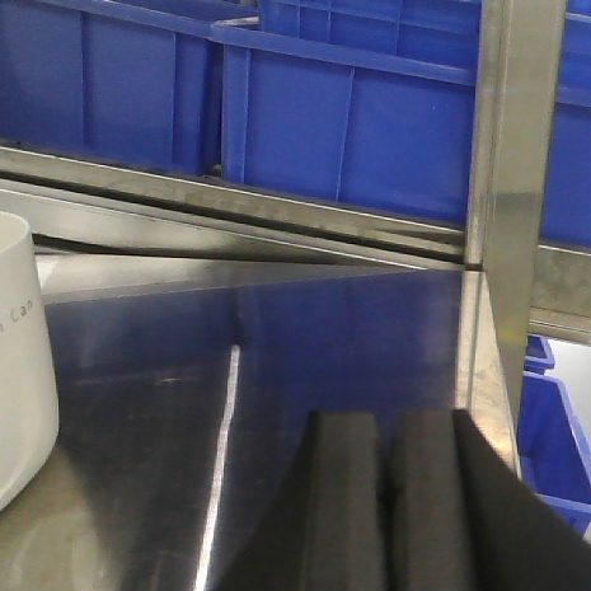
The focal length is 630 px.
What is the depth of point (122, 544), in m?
0.27
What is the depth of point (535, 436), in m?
1.34
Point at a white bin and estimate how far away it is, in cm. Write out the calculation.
Pixel: (8, 383)
Edge pixels: (19, 216), (19, 492)
Span in pixels = 492 - 216 = 276 px
Real span ≈ 12.5 cm
Distance = focal length * real span / span in pixels = 630 * 12.5 / 276 = 28.5 cm
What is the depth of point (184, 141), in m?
0.67
